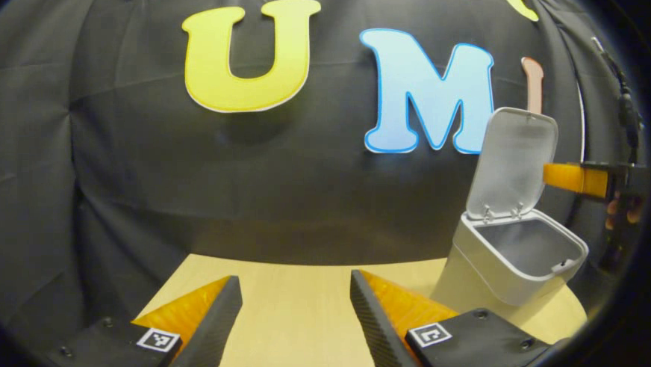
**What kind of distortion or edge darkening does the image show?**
Fisheye distortion with dark corners

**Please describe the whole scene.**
A gripper with black and orange fingers faces a pale wooden table with a grey, open-lidded bin on its right side. Behind the table hangs a dark cloth backdrop decorated with large colourful letters, including a yellow U and a blue M. Another orange-tipped gripper reaches in from the right, near the bin's raised lid.

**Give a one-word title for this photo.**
Robotics

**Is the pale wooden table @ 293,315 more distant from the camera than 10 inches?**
yes

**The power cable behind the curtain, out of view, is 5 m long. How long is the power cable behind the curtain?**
The power cable behind the curtain is 5 m long.

